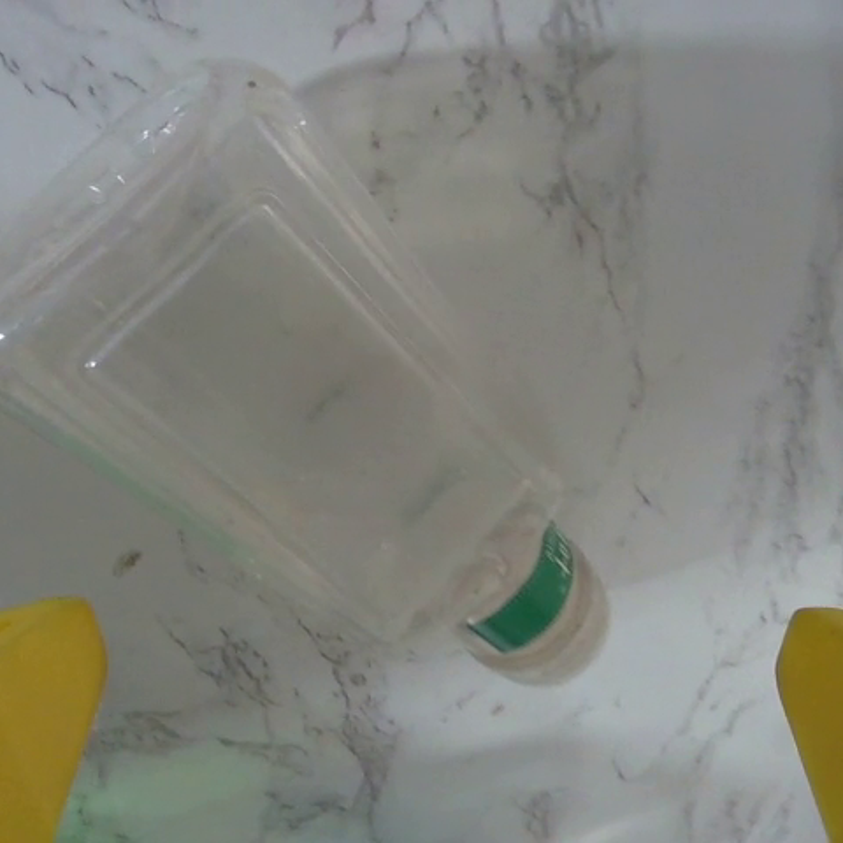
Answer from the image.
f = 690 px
How far is the bottle in front of your fingers, counting only the gripper's forward direction? In inches, please. Reply in plain English.
Approximately 3.1 inches.
How far must the arm move sideways so the gripper is aligned with the bottle? In inches, please. Reply in plain English.
Best guess: 1.3 inches to the left.
Given the wrist camera frame, should the end effector be moved up or down to point directly at the bottle? Reply in plain English.
I'd say up.
